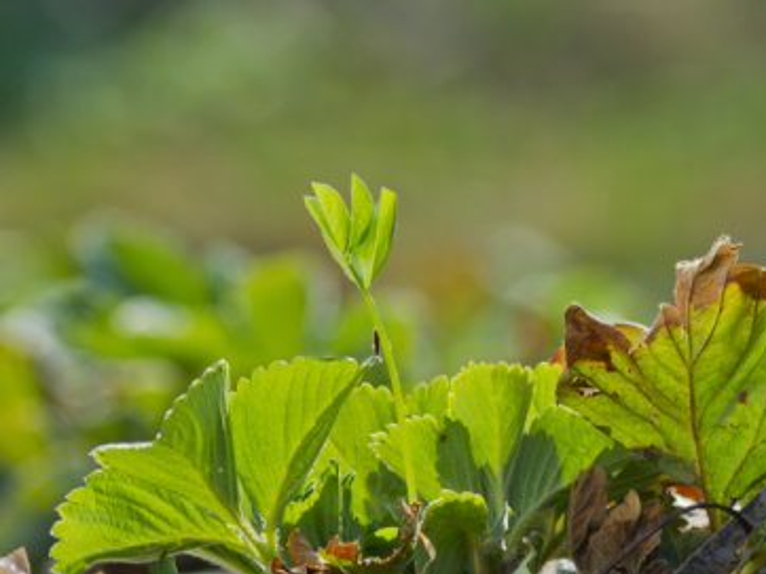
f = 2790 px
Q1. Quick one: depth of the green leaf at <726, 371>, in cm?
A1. about 79.2 cm

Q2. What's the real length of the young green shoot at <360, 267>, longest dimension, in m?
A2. about 0.091 m

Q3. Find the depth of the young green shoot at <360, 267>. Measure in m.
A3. about 0.784 m

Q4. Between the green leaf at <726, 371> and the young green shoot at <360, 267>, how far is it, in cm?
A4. about 10.7 cm

